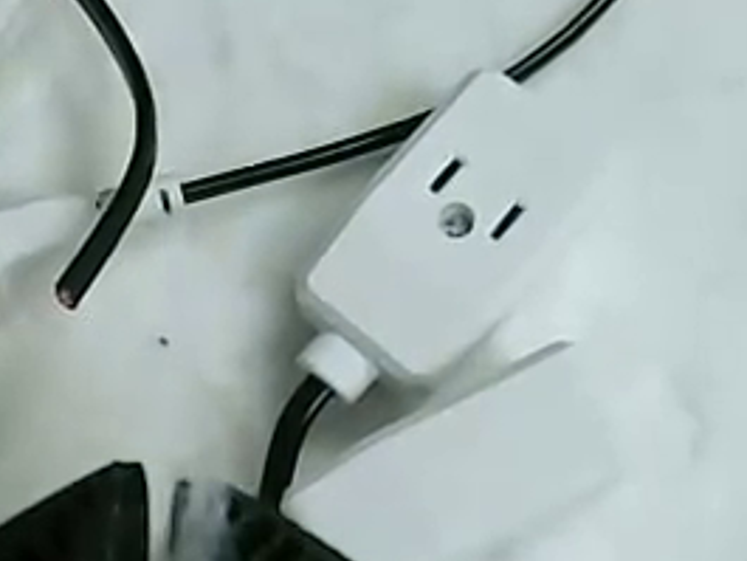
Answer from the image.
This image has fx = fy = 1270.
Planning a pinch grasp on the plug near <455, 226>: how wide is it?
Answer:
29 mm
